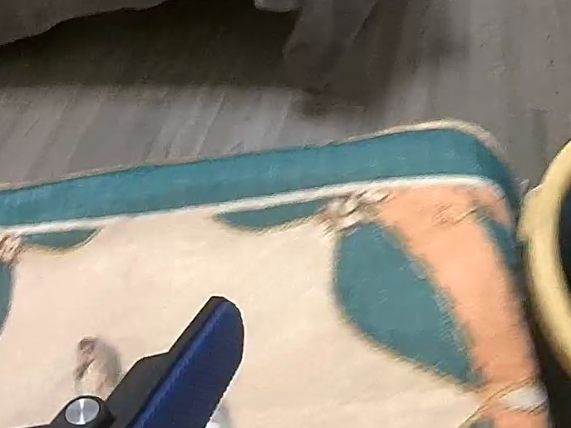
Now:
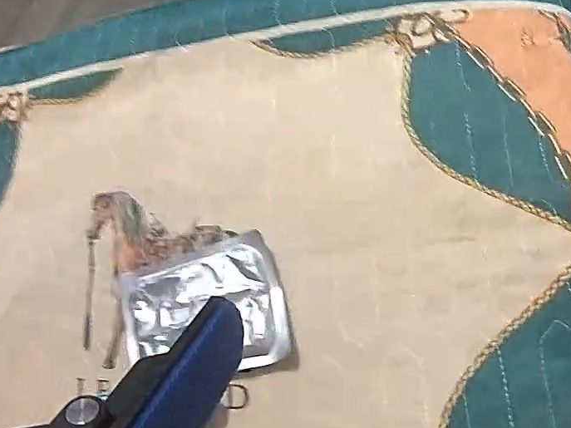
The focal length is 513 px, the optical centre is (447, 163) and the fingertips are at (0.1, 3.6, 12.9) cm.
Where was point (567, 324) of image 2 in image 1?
out of view
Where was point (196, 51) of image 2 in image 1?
[160, 218]
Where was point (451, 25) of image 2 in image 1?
[374, 205]
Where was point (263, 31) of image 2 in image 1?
[215, 205]
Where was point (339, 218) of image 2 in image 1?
[277, 377]
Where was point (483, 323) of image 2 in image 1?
out of view
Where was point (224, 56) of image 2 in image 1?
[184, 226]
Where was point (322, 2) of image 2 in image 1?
[265, 181]
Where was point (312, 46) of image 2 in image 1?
[255, 222]
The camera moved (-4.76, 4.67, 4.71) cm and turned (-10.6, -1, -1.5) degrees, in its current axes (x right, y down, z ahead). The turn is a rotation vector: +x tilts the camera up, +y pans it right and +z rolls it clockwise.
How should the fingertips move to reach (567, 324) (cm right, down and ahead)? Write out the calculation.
In image 1: out of view, so can't triangulate
Depth by eye ≈ 22.6 cm
Right of the camera ≈ 5.6 cm
Down from the camera ≈ 7.5 cm
From the fingertips = (right, down, depth) - fingertips = (5.6, 7.5, 22.6) - (0.1, 3.6, 12.9) = (5.5, 3.9, 9.7) cm
Would the fingertips close on that exact spot? no
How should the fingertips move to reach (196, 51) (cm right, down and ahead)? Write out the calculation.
In image 1: (160, 218)
Lens distortion: too large to triangulate
Depth by eye ≈ 30.6 cm
Right of the camera ≈ -16.7 cm
Down from the camera ≈ -7.5 cm
From the fingertips = (right, down, depth) - fingertips = (-16.7, -7.5, 30.6) - (0.1, 3.6, 12.9) = (-16.8, -11.1, 17.7) cm
Would the fingertips close on that exact spot? no
